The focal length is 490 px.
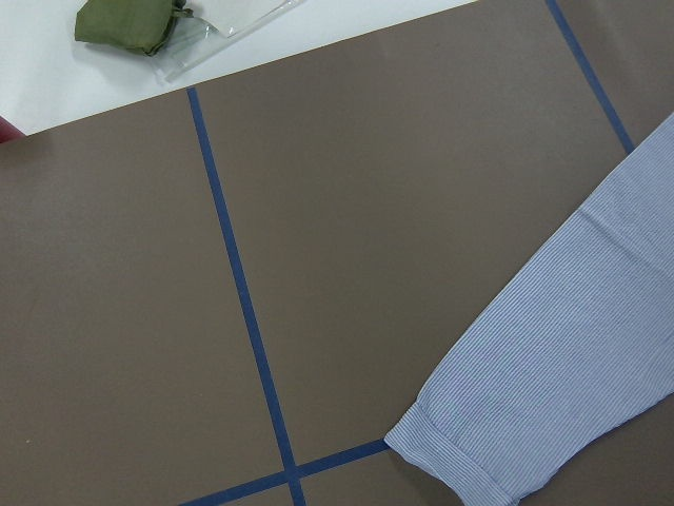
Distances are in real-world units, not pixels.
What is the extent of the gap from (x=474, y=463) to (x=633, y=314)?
0.195 meters

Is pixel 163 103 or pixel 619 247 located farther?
pixel 163 103

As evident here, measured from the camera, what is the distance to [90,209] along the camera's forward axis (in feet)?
1.613

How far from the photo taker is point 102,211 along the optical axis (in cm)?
49.0

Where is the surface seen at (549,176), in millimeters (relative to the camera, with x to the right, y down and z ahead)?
(206, -77, 478)

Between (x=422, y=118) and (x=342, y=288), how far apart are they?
194 mm

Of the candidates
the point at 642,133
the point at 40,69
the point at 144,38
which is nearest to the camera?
the point at 642,133

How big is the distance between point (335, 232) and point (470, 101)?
0.643 ft

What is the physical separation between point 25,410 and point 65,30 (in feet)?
1.696

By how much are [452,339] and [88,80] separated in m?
0.573

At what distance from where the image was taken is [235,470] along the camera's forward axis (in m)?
0.420

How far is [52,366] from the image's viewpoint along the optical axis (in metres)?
0.451

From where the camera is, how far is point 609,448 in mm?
410

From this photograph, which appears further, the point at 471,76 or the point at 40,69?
the point at 40,69

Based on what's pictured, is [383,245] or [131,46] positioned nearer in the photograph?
[383,245]

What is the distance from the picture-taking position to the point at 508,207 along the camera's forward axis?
47.1 centimetres

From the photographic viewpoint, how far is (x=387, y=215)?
1.559ft

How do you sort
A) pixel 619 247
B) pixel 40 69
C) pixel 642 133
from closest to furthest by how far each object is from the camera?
pixel 619 247 → pixel 642 133 → pixel 40 69

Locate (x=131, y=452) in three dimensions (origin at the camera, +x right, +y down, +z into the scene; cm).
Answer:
(-18.0, 17.2, 42.8)

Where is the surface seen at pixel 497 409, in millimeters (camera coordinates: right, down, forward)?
(137, 132, 420)

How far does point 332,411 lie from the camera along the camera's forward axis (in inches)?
16.90

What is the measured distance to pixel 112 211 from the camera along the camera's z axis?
490mm

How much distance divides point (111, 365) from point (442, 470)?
30.7cm
